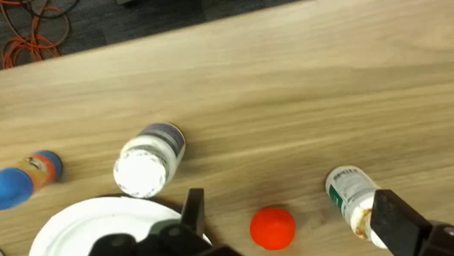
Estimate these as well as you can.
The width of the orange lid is 4.4 cm.
